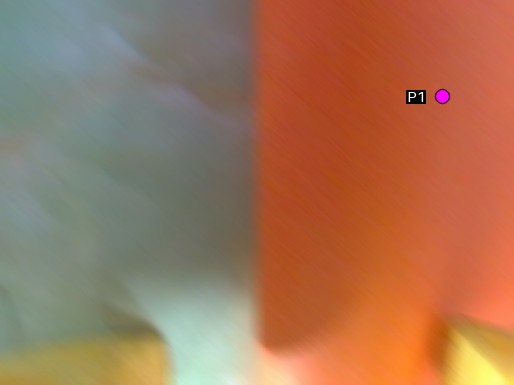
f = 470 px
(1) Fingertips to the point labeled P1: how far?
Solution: 5.1 centimeters
